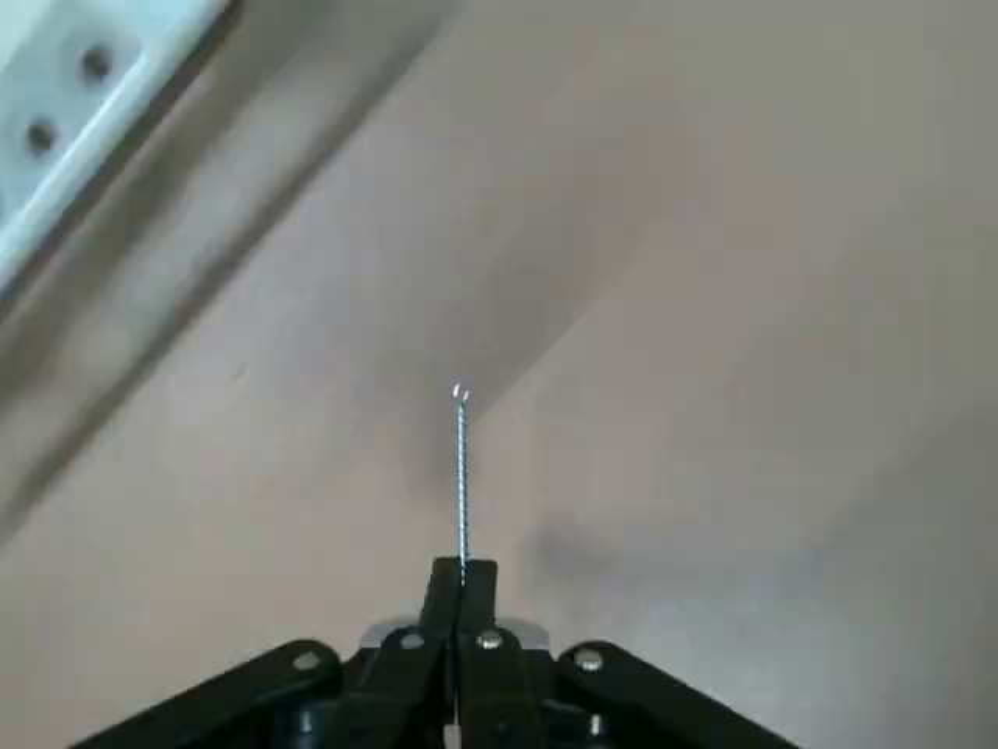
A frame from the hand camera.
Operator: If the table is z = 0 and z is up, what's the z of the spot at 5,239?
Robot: About 18 millimetres.
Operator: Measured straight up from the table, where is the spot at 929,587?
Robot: About 0 millimetres.
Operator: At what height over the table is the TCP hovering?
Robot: About 37 millimetres.
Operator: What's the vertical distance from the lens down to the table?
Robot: About 183 millimetres.
